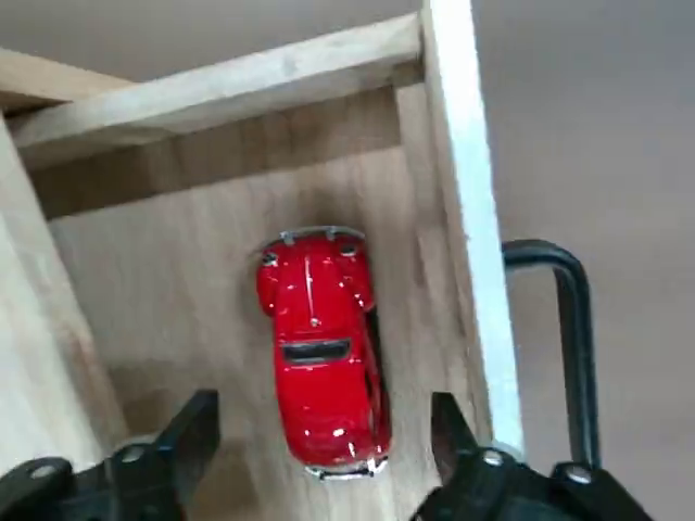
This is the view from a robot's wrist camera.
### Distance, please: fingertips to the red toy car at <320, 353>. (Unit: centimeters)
1.9 centimeters

